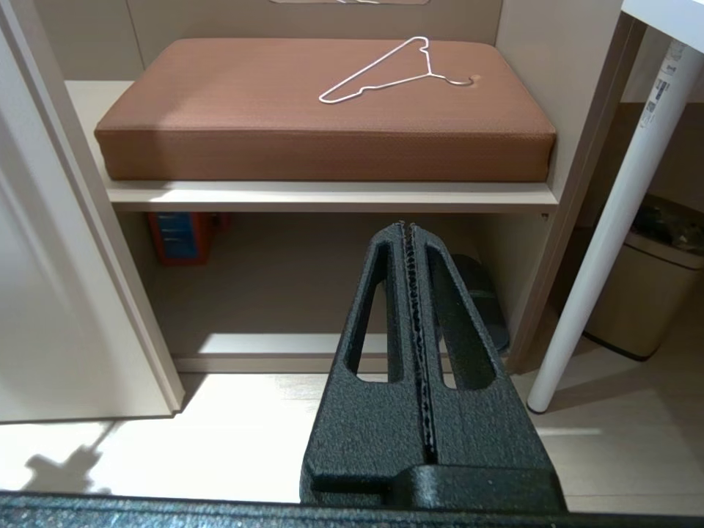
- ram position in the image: Not in view
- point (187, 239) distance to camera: 1.09 m
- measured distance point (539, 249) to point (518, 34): 0.40 m
